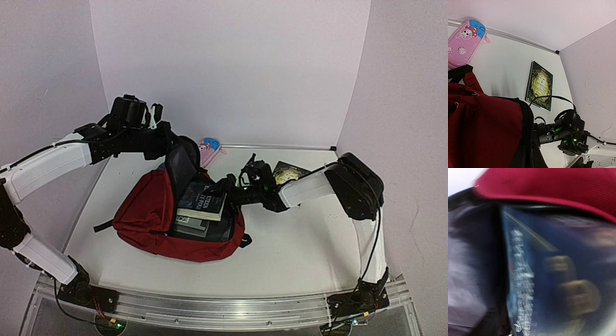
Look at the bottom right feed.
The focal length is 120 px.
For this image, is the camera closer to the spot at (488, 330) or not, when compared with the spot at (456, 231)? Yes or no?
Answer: yes
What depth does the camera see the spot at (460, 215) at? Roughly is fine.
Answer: 0.13 metres
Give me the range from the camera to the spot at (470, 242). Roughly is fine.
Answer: 0.14 metres
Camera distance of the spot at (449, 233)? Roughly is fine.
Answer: 0.13 metres
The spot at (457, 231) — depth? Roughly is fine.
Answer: 0.13 metres
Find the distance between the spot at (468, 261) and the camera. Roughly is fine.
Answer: 0.14 metres
